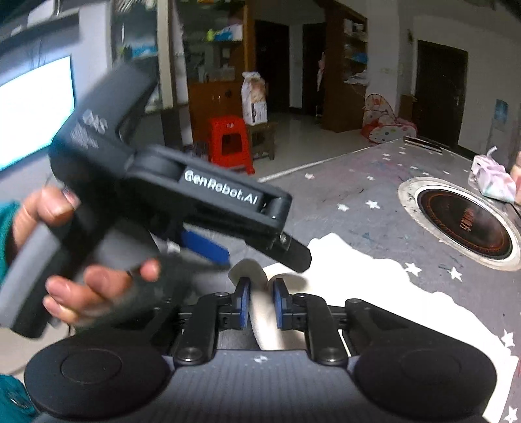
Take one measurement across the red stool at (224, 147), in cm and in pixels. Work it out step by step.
Actual size ≈ 34.2 cm
Opposite edges: (208, 150), (249, 143)
Size in the image = √((249 − 208)² + (150 − 143)²) = 42 px
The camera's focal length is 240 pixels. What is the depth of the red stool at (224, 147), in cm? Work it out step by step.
Depth = focal length × actual size / size in the image = 240 × 34.2 / 42 = 195.4 cm
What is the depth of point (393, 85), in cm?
304.7
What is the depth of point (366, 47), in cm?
297.3
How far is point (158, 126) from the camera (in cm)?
163.7
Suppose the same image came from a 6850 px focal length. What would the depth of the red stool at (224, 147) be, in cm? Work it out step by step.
Depth = focal length × actual size / size in the image = 6850 × 34.2 / 42 = 5577.9 cm
